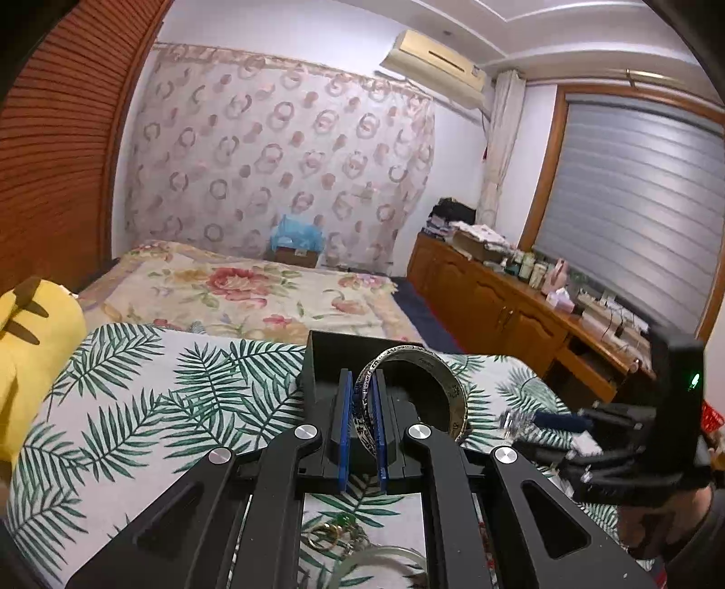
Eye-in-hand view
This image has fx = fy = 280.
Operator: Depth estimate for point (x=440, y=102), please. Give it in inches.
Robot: 70.0
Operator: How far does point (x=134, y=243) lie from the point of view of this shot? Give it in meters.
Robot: 1.552
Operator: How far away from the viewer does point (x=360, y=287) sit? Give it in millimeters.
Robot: 1359
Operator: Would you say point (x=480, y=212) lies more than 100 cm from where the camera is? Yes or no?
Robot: yes
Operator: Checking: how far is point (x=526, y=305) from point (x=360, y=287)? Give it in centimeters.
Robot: 88.9
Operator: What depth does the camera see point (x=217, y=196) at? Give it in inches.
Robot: 65.4
